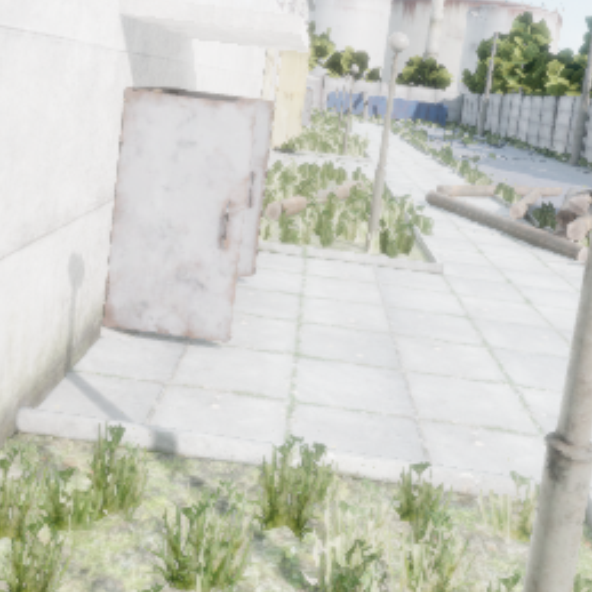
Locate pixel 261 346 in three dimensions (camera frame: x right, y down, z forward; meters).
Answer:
(-0.34, 0.41, 7.16)

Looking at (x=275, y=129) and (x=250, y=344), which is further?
(x=275, y=129)

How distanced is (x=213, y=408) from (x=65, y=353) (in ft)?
4.08

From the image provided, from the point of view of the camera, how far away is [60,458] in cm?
483

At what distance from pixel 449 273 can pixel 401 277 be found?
3.36 ft

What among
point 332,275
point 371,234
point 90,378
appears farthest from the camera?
point 371,234

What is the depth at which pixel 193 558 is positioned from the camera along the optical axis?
381 cm

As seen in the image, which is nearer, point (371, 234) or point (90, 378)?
point (90, 378)

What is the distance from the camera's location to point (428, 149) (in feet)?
111

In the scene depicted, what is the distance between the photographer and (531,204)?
18288 millimetres

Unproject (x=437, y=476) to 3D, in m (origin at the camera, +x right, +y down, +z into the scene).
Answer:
(0.91, 1.10, 5.05)

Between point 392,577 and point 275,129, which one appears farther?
point 275,129

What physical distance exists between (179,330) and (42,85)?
2.97 meters

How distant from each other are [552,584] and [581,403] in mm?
674

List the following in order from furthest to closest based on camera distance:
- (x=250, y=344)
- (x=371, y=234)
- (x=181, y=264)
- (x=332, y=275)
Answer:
(x=371, y=234) > (x=332, y=275) > (x=250, y=344) > (x=181, y=264)

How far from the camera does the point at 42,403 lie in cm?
548

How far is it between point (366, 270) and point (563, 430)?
7792mm

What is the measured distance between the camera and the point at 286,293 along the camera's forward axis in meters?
8.94

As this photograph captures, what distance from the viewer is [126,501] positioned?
4.30 m

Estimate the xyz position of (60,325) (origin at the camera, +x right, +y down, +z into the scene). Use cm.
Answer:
(-179, 18, 561)

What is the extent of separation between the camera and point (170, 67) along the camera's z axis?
310 inches

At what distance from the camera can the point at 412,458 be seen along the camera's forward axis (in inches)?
215

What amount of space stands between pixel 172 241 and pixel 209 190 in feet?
1.87
